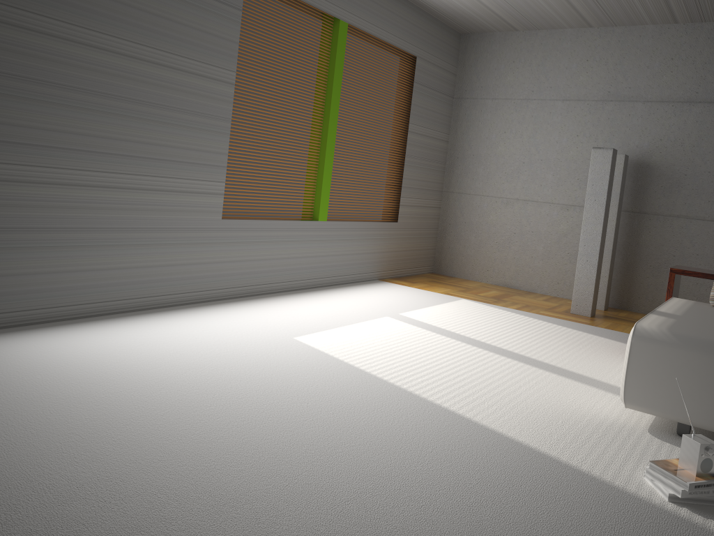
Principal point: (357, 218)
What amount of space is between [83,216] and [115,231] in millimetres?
260

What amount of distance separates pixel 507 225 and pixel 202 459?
19.4 ft

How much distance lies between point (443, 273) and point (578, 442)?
526 centimetres

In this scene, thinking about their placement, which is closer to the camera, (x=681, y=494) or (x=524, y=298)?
(x=681, y=494)

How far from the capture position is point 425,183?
7.70m

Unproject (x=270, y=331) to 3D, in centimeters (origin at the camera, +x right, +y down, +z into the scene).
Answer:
(-59, 77, 421)

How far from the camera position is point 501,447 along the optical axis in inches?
106

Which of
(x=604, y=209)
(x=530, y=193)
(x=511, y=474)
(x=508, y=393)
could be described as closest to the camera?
(x=511, y=474)

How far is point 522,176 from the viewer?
24.7 feet

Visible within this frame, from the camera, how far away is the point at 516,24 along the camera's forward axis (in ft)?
23.9

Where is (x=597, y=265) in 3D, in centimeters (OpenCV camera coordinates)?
(239, 47, 612)

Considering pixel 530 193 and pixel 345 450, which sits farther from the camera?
pixel 530 193

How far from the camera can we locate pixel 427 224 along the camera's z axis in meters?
7.87

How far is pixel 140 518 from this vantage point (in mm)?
1860

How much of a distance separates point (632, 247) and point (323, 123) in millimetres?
3691

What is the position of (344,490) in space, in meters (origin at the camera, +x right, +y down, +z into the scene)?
(-0.05, 0.95, 2.16)

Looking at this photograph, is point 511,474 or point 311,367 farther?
point 311,367

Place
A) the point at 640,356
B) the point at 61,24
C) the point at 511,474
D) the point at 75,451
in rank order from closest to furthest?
the point at 75,451 → the point at 511,474 → the point at 640,356 → the point at 61,24

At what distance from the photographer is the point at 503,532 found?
6.58 ft

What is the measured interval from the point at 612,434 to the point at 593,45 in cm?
530

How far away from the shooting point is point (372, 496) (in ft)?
7.03

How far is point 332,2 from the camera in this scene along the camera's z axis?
18.8 feet

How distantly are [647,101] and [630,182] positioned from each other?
2.94 feet
